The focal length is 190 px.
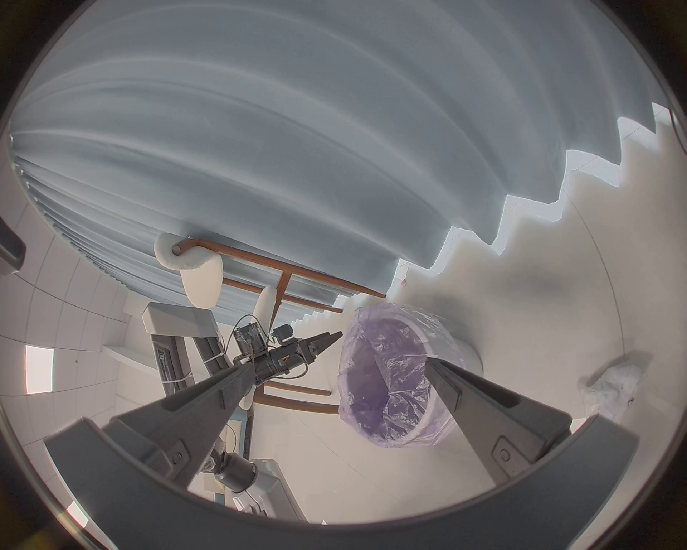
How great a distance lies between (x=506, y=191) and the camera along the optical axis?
320mm

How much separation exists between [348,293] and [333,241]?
1.277 ft

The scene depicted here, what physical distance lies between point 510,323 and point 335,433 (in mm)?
827

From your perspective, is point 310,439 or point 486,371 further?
point 310,439

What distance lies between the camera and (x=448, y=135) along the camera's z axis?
23.4cm

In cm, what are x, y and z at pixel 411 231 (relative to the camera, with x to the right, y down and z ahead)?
(17.9, -11.1, 45.8)

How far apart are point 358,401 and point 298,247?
0.42 meters

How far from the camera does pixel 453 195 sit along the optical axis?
0.29 m

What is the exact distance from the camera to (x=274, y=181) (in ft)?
1.09

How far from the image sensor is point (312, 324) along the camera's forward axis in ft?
4.19

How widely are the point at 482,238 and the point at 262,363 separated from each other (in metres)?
0.56

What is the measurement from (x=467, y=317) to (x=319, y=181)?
0.47 meters

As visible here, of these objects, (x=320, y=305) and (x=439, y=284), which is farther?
(x=320, y=305)

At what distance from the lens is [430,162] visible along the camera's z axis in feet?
0.81

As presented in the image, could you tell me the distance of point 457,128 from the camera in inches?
9.16

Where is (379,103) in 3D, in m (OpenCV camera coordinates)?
(0.049, -0.229, 0.193)

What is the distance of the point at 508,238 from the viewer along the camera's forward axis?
1.119 feet

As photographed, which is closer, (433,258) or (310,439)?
(433,258)

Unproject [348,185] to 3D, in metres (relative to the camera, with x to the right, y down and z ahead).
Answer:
(0.012, -0.189, 0.373)

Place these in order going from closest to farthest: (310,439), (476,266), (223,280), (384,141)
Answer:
(384,141), (476,266), (223,280), (310,439)

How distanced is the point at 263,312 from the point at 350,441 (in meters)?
0.61

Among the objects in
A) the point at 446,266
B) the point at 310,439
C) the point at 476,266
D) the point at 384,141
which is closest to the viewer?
the point at 384,141

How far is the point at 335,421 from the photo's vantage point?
721 mm
